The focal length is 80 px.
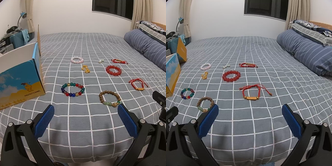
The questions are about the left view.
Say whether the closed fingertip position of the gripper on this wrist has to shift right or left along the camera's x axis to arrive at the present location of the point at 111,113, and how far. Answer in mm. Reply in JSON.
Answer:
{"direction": "right", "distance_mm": 64}

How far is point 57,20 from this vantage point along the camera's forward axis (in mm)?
885

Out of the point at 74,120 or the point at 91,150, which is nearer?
the point at 91,150

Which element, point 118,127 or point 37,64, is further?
point 37,64

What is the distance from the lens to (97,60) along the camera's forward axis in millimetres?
394

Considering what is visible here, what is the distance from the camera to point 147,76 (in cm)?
30.8

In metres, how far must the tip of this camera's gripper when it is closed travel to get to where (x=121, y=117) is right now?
0.063

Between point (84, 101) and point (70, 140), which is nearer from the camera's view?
point (70, 140)

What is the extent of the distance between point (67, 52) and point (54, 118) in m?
0.443

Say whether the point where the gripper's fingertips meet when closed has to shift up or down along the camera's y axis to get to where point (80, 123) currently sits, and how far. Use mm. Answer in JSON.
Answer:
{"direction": "down", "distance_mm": 52}

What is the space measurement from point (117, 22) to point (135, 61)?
3.199ft

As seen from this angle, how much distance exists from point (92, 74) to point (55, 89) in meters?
0.142

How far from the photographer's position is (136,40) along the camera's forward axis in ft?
2.216

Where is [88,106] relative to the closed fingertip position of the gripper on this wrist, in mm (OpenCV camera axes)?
(10, 23, 60)

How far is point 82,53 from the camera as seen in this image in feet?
1.537

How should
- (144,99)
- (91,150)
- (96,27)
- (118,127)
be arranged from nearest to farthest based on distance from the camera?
(91,150)
(118,127)
(144,99)
(96,27)

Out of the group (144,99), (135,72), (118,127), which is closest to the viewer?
(118,127)

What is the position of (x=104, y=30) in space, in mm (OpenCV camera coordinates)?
(342, -836, 1019)

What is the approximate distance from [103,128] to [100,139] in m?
0.026

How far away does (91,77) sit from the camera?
277 millimetres

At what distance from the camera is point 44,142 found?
0.378 feet

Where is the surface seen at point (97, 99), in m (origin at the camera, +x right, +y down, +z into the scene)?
(0.041, 0.045, 0.209)

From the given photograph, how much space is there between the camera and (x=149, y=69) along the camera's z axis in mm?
358

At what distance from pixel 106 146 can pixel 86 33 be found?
122.6 cm

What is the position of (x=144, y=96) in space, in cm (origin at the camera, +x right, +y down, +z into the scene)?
(21.1, 4.8, 20.6)

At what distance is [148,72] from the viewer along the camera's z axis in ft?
1.126

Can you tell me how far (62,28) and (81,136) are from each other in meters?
1.328
